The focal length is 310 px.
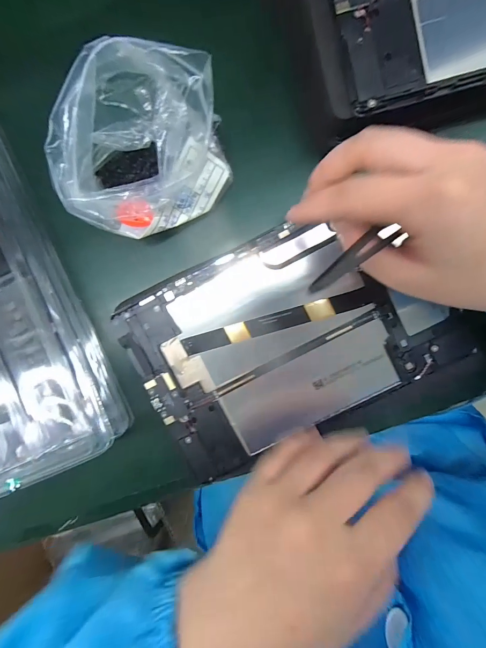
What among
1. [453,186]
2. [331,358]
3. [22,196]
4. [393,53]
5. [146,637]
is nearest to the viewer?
[453,186]

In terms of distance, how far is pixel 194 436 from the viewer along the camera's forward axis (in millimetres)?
240

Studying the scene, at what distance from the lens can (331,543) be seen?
141mm

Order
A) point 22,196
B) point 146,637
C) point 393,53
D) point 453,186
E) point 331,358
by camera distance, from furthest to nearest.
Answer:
point 331,358
point 22,196
point 393,53
point 146,637
point 453,186

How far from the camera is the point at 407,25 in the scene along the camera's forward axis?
184mm

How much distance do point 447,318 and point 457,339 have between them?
17 millimetres

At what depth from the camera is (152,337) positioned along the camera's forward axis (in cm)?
23.4

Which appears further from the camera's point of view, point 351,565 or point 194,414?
point 194,414

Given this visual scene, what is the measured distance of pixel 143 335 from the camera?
23.4 centimetres

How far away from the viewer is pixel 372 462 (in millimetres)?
169

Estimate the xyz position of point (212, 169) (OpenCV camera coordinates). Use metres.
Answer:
(-0.023, -0.114, 0.228)

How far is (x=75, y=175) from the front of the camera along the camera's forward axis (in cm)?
20.3

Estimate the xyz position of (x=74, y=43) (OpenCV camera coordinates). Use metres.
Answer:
(-0.405, -0.674, 0.743)

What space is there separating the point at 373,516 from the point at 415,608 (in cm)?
7.0

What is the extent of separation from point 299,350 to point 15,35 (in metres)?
0.92

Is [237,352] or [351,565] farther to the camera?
[237,352]

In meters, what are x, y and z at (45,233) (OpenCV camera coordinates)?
(-0.158, -0.073, 0.247)

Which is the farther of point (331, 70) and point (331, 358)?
point (331, 358)

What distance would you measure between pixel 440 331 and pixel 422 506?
127 millimetres

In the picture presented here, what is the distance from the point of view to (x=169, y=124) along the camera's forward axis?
0.21 meters

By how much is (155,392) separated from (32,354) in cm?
9.5

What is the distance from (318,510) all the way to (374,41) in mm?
265

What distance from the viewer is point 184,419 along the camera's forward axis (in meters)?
0.24
